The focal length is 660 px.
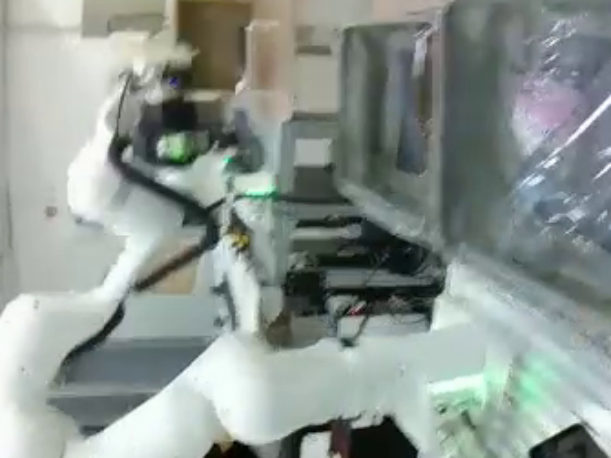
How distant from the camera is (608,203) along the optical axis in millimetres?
470

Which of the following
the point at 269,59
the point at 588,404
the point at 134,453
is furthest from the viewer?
the point at 269,59

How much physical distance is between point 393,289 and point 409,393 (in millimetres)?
1575

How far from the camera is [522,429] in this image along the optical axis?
2.686 feet

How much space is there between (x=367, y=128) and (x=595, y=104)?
43.8cm

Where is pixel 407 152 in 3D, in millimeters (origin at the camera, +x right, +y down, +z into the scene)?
(134, -101, 857)

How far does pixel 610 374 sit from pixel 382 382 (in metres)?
0.323

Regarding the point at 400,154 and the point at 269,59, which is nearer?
the point at 400,154

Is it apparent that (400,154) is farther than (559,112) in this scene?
Yes

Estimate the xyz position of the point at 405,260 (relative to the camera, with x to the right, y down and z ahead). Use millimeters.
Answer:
(375, 112, 2451)

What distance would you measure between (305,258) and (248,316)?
14.99 inches

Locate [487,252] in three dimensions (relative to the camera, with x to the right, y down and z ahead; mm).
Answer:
(157, 18, 554)

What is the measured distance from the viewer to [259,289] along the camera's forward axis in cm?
244.5

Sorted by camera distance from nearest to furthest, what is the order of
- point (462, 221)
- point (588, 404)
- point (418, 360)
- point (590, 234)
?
point (590, 234) → point (462, 221) → point (588, 404) → point (418, 360)

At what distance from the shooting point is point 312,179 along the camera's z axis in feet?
7.985

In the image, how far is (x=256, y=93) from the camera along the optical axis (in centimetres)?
247.9

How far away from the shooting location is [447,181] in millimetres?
561

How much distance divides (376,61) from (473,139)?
34.5 cm

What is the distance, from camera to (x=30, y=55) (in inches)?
210.21

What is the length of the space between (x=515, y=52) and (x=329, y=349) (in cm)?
49.8

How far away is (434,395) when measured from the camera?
2.890 ft

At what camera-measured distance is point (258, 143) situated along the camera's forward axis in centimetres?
253.9

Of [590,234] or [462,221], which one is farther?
[462,221]
